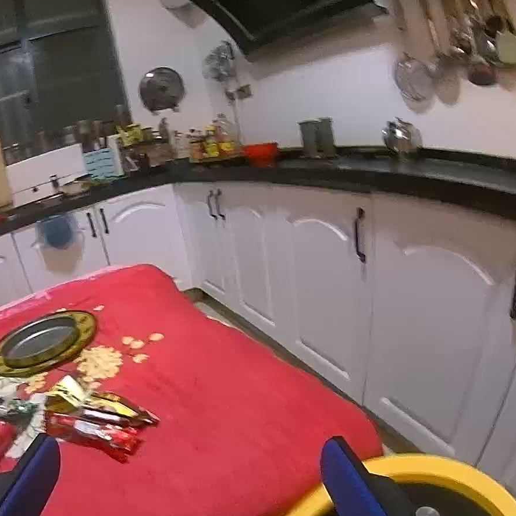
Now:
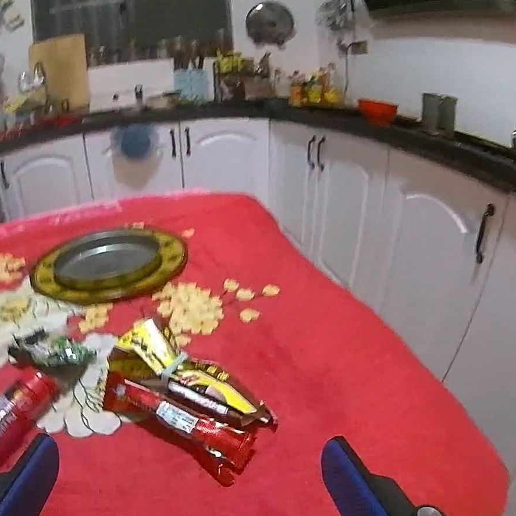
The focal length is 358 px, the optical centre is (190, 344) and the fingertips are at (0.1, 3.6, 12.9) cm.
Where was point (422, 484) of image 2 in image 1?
[270, 439]
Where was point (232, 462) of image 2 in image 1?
[127, 448]
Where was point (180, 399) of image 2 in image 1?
[90, 418]
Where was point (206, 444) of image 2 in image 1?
[110, 442]
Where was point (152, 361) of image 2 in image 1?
[72, 400]
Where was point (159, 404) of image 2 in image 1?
[77, 423]
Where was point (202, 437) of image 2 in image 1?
[107, 437]
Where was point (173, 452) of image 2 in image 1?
[89, 451]
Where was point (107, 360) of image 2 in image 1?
[45, 406]
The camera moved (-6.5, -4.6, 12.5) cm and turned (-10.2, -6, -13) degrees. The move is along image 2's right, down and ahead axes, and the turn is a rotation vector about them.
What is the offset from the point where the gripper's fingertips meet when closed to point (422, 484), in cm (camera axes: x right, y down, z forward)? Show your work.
Match in image 1: (270, 439)
Lens distortion: too large to triangulate
Estimated depth: about 18.6 cm
Right of the camera: about 15.2 cm
Down from the camera: about 9.3 cm
From the fingertips = (right, down, depth) - fingertips = (15.2, 9.3, 18.6) - (0.1, 3.6, 12.9) = (15.1, 5.7, 5.7) cm
Would the fingertips close on that exact spot? no
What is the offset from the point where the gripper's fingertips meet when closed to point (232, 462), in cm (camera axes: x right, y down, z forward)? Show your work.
Match in image 1: (127, 448)
Lens distortion: small
Corrected for the turn = (127, 448) rotated by (10.2, 6, 13) degrees = (153, 369)
Parallax in y = 369 - 462 = -93 px
Pixels from centre = 369 - 344 = 25 px
Depth = (focal length * move down - pixels from centre * move ahead) / parallax = (358 * (-4.6) - 25 * 12.5) / (-93) = (-1646.8 - 312.5) / (-93) = -1959.3 / (-93) = 21.1 cm
Right of the camera: about 2.6 cm
Down from the camera: about 7.2 cm
From the fingertips = (right, down, depth) - fingertips = (2.6, 7.2, 21.1) - (0.1, 3.6, 12.9) = (2.5, 3.6, 8.2) cm
Would the fingertips close on that exact spot? no
